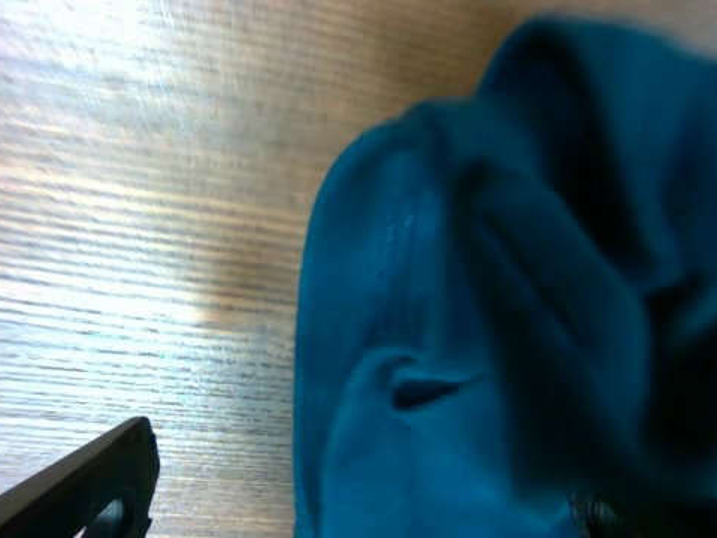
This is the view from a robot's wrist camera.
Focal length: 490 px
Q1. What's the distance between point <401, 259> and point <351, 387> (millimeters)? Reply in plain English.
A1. The segment joining point <401, 259> and point <351, 387> has a length of 34 millimeters.

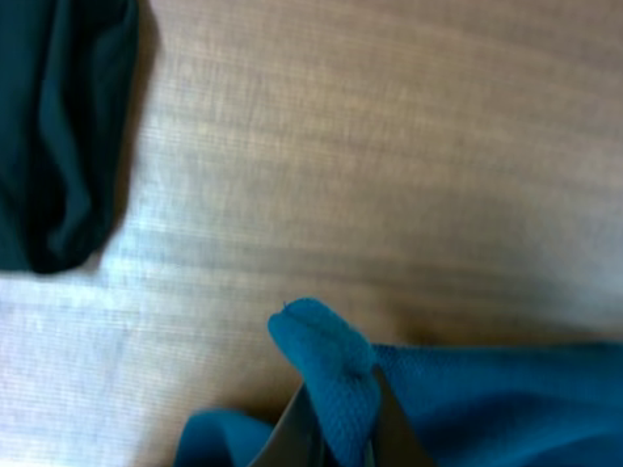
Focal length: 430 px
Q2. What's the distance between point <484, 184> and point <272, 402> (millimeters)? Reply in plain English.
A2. The segment joining point <484, 184> and point <272, 402> has a length of 155 millimeters.

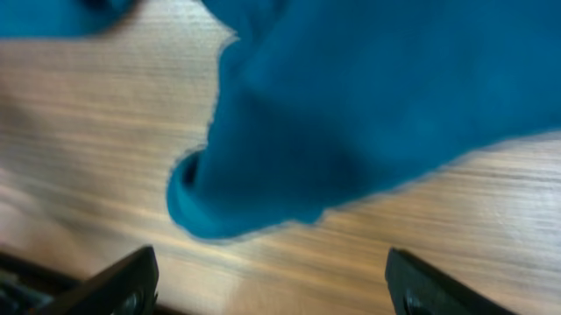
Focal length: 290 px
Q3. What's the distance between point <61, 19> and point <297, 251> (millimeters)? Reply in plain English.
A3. The segment joining point <61, 19> and point <297, 251> has a length of 172 millimeters.

